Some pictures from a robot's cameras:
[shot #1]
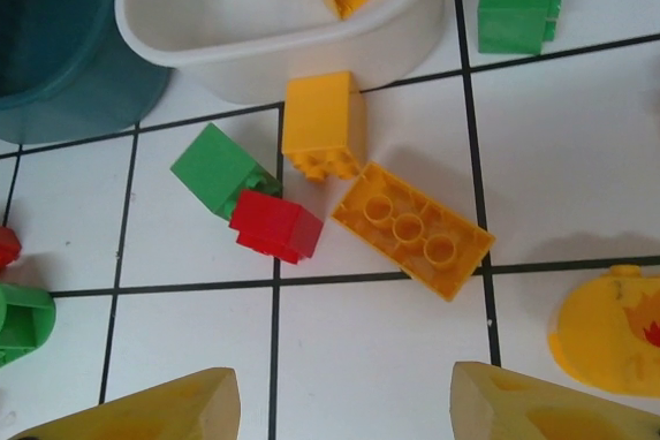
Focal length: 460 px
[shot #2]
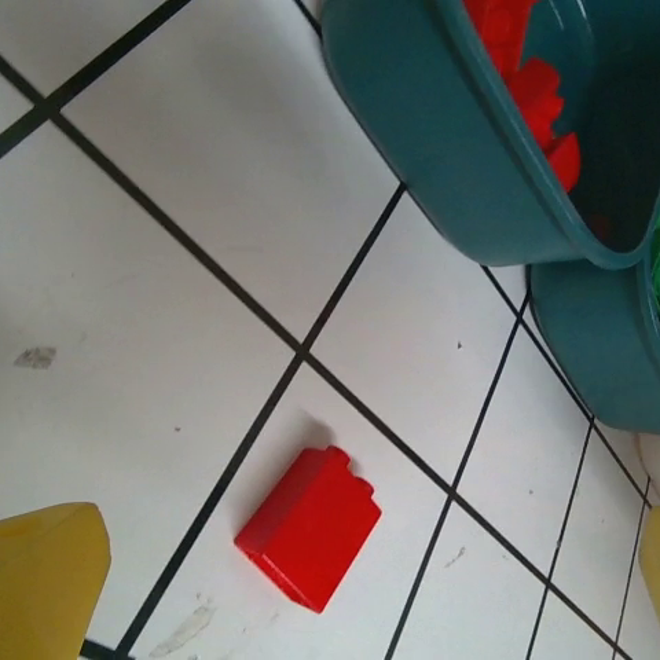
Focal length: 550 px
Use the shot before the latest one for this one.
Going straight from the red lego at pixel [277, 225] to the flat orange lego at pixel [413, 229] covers 59 millimetres.
